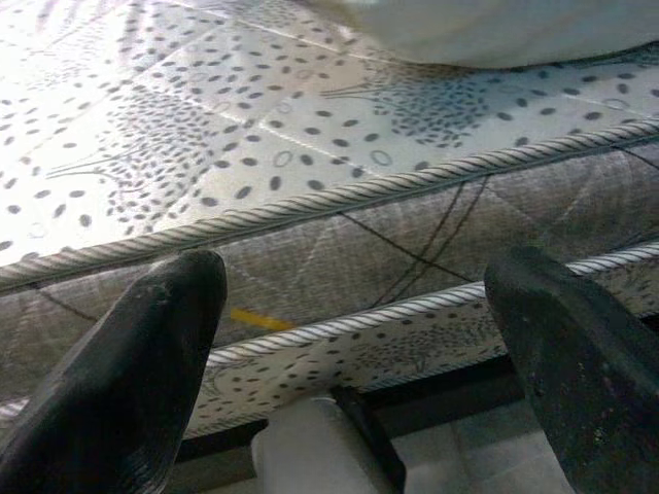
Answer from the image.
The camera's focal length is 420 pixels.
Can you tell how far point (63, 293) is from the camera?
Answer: 7.3 in
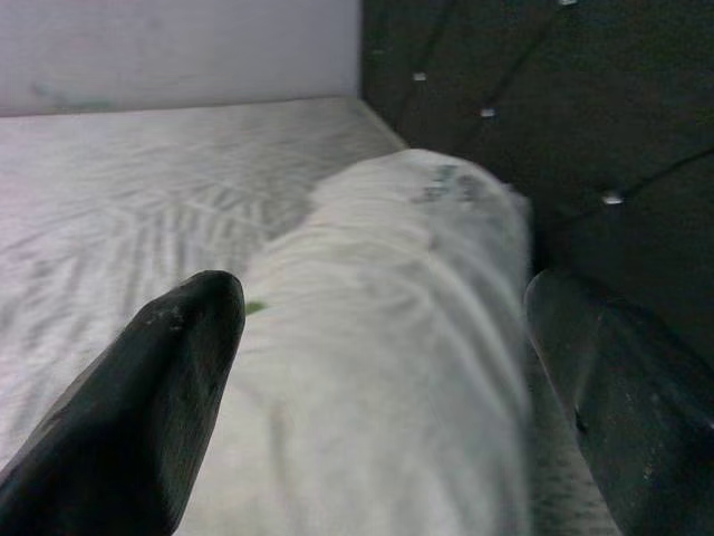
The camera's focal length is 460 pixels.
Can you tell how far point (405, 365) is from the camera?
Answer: 13.2 in
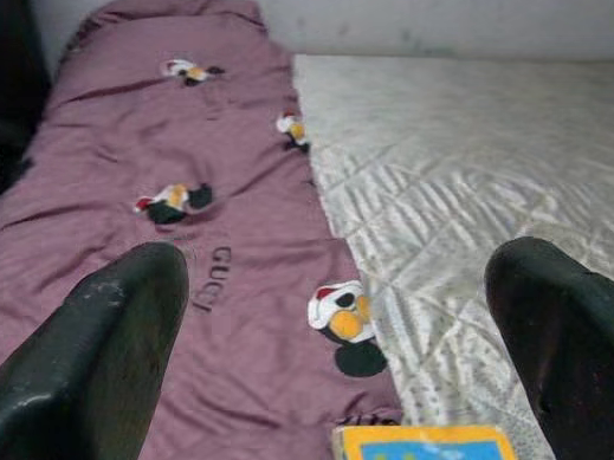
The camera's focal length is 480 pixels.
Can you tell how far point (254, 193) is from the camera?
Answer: 27.2 in
